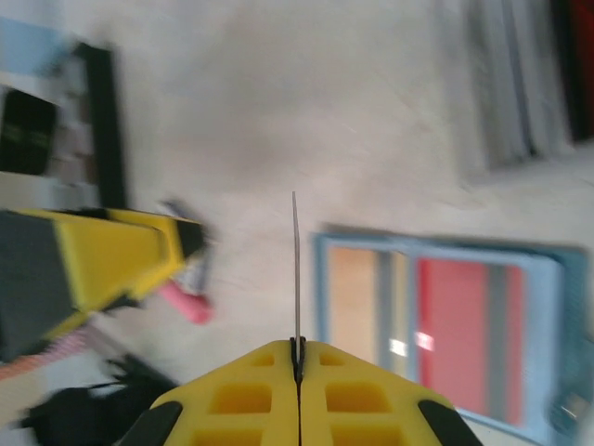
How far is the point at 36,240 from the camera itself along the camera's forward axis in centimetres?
13.9

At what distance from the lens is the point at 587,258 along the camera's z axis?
16.9cm

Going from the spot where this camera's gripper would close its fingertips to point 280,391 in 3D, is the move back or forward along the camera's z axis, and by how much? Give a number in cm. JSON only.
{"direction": "back", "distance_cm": 2.7}

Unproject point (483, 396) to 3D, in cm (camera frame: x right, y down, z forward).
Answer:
(10.8, 9.7, 20.5)

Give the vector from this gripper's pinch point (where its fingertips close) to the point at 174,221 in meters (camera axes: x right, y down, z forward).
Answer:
(-0.072, -0.037, 0.123)

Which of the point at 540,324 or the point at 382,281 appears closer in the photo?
the point at 540,324

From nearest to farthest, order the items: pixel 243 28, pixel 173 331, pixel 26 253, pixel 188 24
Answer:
pixel 26 253 → pixel 243 28 → pixel 188 24 → pixel 173 331

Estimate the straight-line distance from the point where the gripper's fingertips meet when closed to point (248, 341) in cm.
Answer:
27.7

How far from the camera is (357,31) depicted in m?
0.235

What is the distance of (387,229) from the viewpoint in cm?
23.8

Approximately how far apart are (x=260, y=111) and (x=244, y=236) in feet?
0.368

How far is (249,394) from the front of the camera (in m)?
0.071

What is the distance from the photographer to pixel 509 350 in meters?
0.195

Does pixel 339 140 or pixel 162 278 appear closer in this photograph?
pixel 162 278

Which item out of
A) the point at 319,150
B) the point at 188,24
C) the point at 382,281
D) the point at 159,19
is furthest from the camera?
the point at 159,19

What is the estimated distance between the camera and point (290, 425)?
2.24 inches

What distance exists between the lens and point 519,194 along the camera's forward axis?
18.5cm

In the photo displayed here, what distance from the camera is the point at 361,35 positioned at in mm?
234

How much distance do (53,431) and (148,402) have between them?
0.106m

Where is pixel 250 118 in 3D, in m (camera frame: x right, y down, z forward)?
(-0.037, -0.092, 0.315)

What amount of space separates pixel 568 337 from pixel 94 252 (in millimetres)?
219

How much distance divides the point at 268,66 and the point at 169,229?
0.529 feet

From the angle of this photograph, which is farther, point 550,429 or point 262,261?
point 262,261

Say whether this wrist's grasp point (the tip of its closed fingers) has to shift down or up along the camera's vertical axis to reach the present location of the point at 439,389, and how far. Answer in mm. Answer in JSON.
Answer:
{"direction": "down", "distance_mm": 65}

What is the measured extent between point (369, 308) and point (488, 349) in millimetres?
77

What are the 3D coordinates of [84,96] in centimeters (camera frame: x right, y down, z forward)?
(-26.5, -16.3, 46.0)

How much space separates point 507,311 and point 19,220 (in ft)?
0.760
